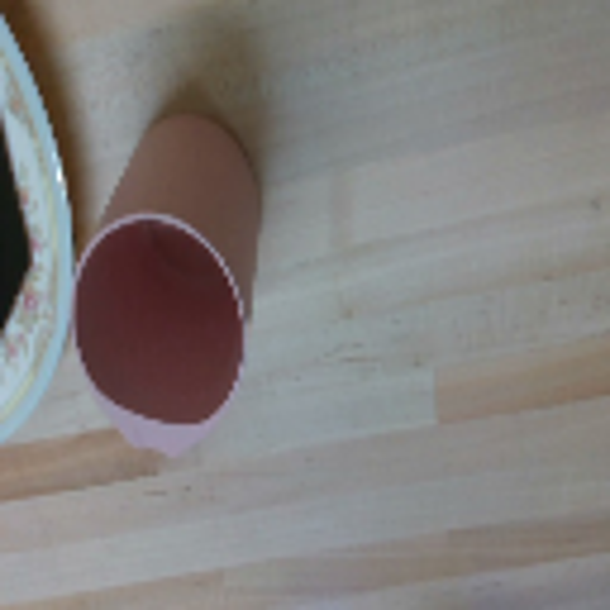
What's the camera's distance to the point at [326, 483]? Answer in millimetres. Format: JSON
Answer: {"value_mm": 366}
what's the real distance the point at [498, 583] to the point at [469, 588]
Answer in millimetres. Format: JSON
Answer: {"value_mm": 19}
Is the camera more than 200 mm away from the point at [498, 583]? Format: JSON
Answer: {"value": true}
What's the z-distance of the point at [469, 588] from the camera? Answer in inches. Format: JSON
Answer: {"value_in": 15.4}
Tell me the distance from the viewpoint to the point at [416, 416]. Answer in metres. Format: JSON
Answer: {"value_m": 0.350}
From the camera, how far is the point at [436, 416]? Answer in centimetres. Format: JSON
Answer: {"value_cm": 35.0}
